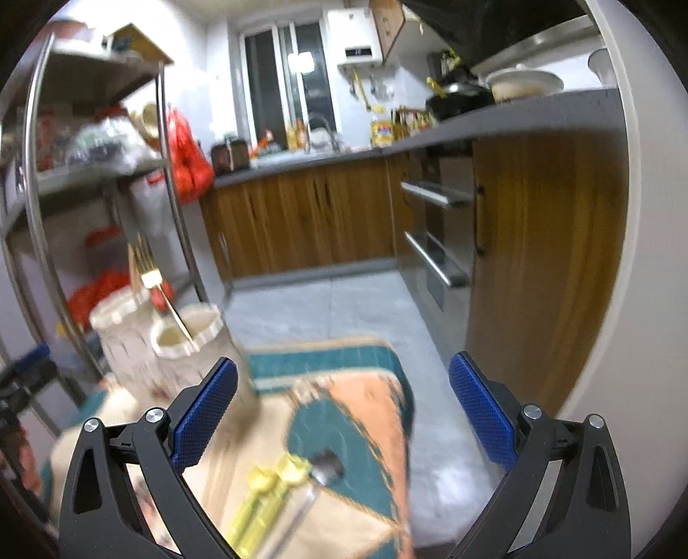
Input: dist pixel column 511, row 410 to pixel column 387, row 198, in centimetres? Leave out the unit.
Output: 156.7
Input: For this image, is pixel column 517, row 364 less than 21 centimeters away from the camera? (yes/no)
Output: no
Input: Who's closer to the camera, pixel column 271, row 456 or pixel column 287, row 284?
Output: pixel column 271, row 456
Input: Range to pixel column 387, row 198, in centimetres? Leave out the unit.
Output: 151.7
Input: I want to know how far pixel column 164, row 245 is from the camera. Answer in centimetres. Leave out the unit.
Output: 111.9
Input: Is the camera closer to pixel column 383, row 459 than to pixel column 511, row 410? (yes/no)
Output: no
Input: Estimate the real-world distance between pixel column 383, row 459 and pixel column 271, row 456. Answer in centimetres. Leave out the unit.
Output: 9.6
